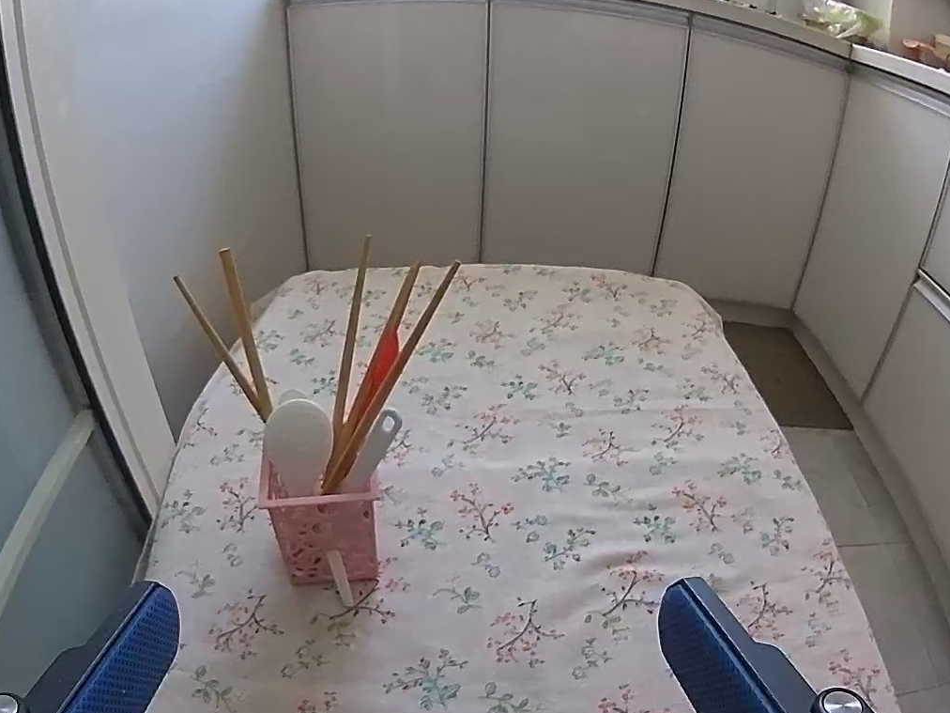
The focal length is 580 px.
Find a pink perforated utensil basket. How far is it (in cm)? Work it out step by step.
Position in the image: (311, 527)
Edges: (270, 521), (373, 517)
Size in the image = √((373 − 270)² + (521 − 517)²) = 103 px
Real size ≈ 6.9 cm
Distance = focal length × real size ÷ size in the image = 580 × 6.9 ÷ 103 = 38.9 cm
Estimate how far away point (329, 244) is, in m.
1.289
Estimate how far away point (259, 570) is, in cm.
43.1
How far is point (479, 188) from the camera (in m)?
1.162
